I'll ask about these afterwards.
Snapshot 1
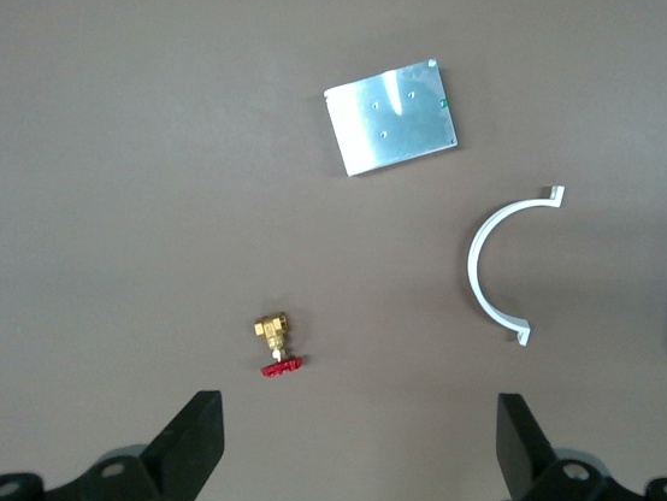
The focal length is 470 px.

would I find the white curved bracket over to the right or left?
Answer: right
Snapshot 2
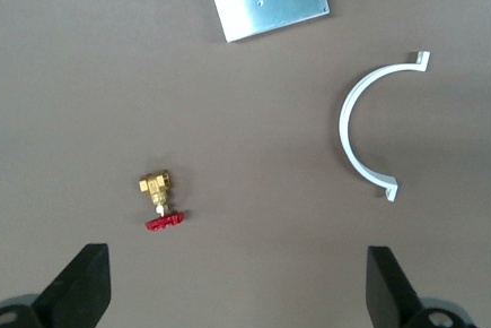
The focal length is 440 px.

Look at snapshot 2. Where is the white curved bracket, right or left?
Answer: right
